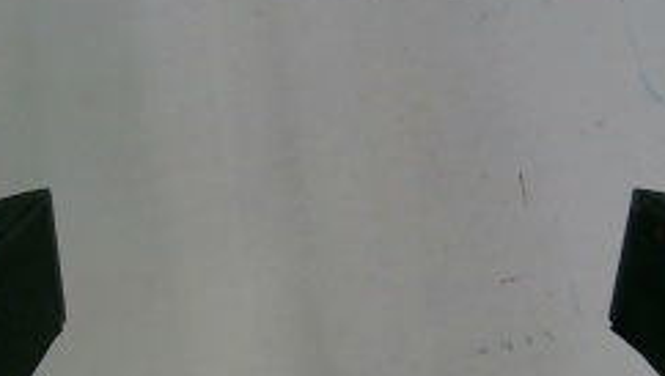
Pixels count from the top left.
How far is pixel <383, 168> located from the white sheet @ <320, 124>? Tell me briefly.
Straight-line distance, pixel <383, 168> to the white sheet @ <320, 124>: 1.3in.
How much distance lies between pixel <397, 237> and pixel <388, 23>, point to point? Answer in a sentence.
The segment joining pixel <397, 237> and pixel <388, 23> has a length of 3.7in.
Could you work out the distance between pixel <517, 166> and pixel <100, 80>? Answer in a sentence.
The straight-line distance between pixel <517, 166> and pixel <100, 80> is 7.2in.
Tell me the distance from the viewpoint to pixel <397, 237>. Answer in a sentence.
Pixel <397, 237> appears at a camera distance of 10.1in.
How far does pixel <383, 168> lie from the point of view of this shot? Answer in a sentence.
From the viewpoint of this photo, pixel <383, 168> is 10.2in away.
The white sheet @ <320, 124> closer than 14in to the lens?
Yes
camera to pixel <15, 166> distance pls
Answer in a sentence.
Measured from the camera, pixel <15, 166> is 9.5in away.
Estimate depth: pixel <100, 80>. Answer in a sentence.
In camera coordinates, pixel <100, 80> has a depth of 9.7in.
